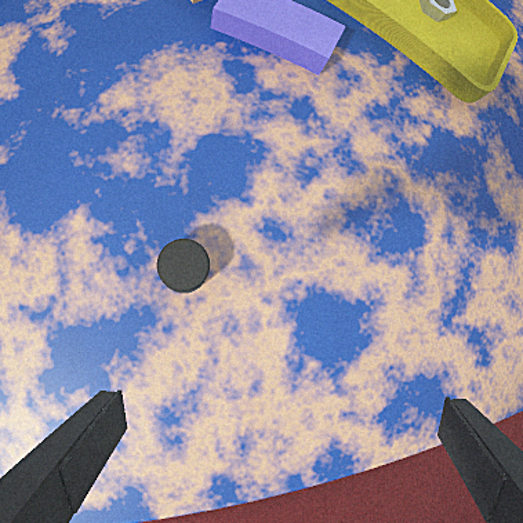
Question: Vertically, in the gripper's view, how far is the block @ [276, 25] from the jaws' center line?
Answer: 20 centimetres up

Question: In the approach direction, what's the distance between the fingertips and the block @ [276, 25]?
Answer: 21 centimetres

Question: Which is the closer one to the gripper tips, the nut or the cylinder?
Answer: the cylinder

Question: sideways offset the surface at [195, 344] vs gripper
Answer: 6 centimetres to the left

